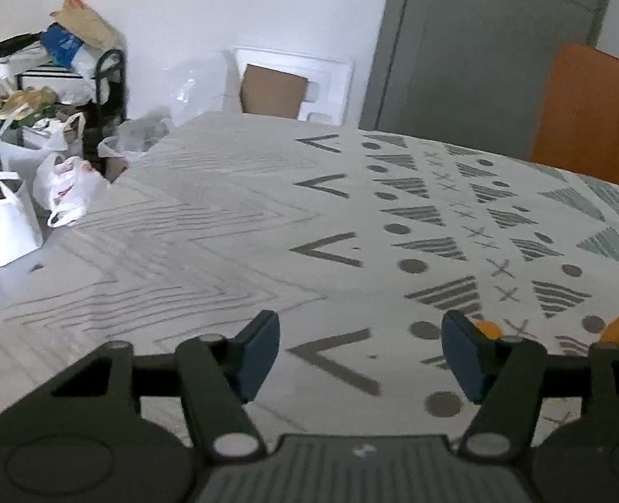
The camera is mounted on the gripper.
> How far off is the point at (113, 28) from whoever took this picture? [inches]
56.9 inches.
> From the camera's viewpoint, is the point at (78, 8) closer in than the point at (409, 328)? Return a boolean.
False
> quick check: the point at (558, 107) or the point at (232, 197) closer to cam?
The point at (232, 197).
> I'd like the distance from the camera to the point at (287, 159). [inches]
14.5 inches.
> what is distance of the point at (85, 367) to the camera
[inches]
3.4 inches.
